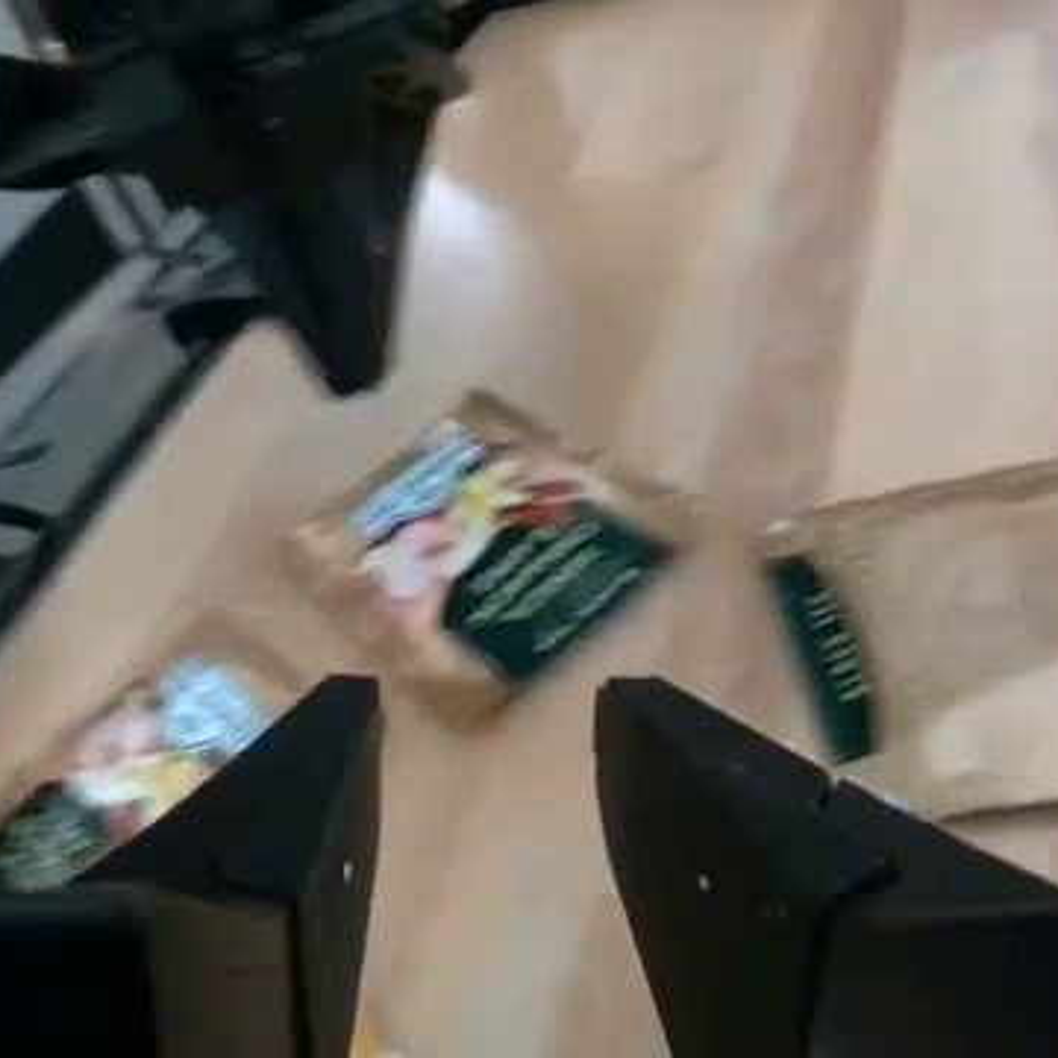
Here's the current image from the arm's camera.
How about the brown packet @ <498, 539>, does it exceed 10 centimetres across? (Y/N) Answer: N.
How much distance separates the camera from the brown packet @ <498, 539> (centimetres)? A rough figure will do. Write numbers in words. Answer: Twenty-one centimetres.
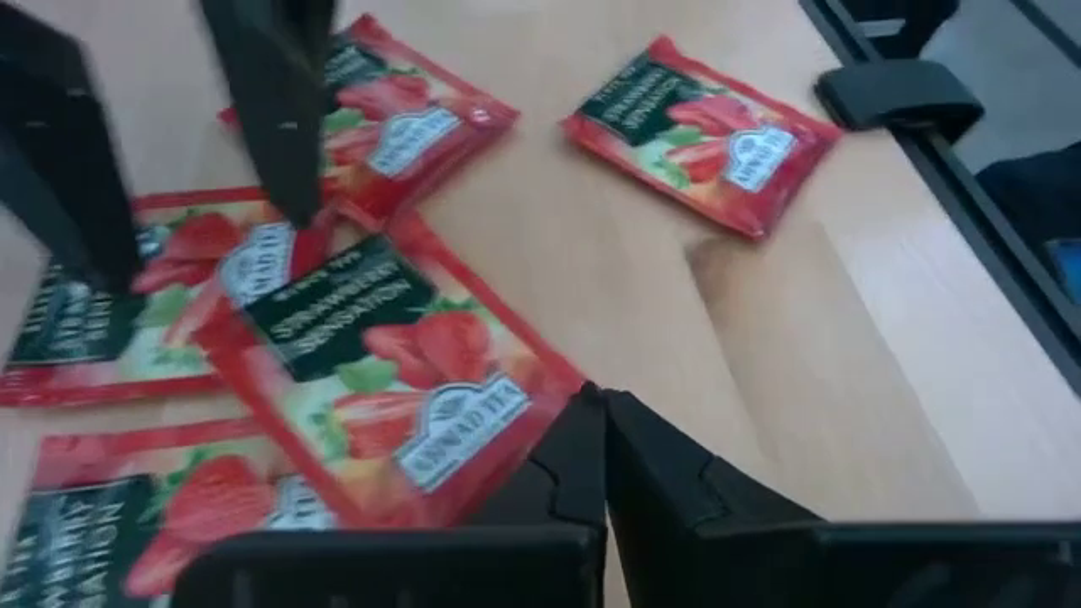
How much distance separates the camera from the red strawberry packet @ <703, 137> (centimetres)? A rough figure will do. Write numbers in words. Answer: Eighteen centimetres.
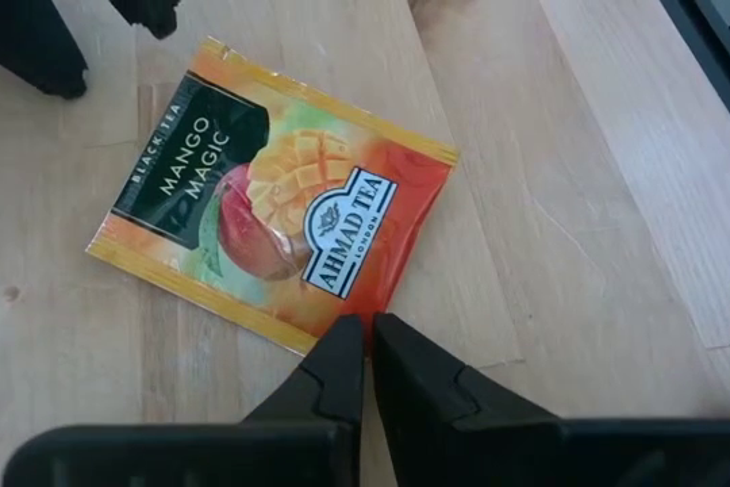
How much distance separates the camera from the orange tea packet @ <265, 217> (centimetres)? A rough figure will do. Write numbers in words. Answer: Ten centimetres.
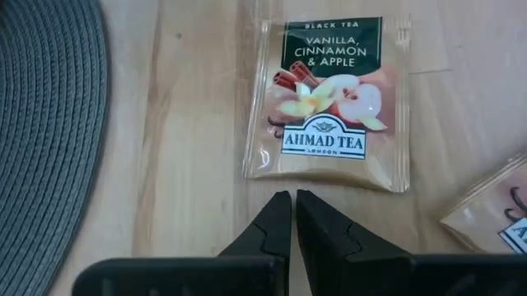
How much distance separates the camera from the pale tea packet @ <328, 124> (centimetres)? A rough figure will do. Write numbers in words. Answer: Eleven centimetres.
